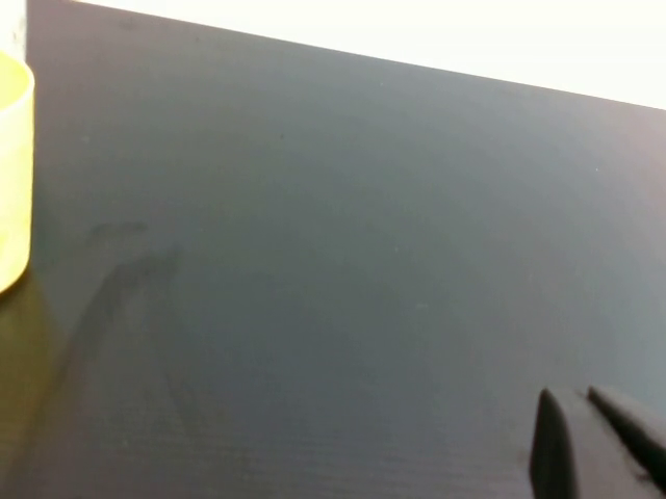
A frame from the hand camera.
sensor-to-point at <344, 86> distance (cm): 48.9
viewer distance to the point at <366, 172> (cm): 39.9
the point at <280, 232> distance to camera (cm): 33.3
sensor-to-point at <178, 156> distance (cm): 36.8
the point at <584, 283> range from camera (cm): 35.6
the point at <261, 469> depth from viewpoint (cm): 22.7
the point at <515, 342> depth estimate (cm): 30.7
